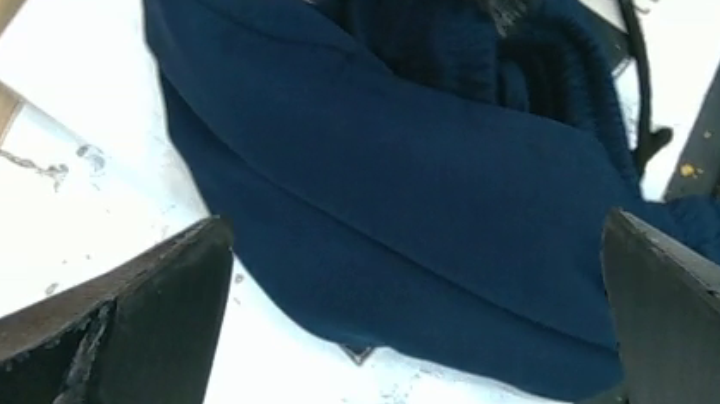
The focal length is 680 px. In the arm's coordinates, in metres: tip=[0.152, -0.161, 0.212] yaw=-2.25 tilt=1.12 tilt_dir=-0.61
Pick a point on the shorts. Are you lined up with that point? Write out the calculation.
Shorts: at (413, 227)
Spot straight below the gripper: (466, 262)
Gap right in the image ≈ -0.021 m
Gap up in the image ≈ 0.014 m
Image right, in the arm's axes = (cos(yaw), sin(yaw)) = (cos(-2.25), sin(-2.25)) = (-0.628, -0.778)
Image up, in the arm's axes = (-sin(yaw), cos(yaw)) = (0.778, -0.628)
Move = gap right * image right + gap up * image up = -0.021 * (-0.628, -0.778) + 0.014 * (0.778, -0.628) = (0.024, 0.008) m
Goal = tip + move = (0.152, -0.161) + (0.024, 0.008) = (0.176, -0.153) m
Length of the move = sqrt(0.024^2 + 0.008^2) = 0.025 m
Lined up (within 0.02 m)? 0.025 >= 0.02, so no
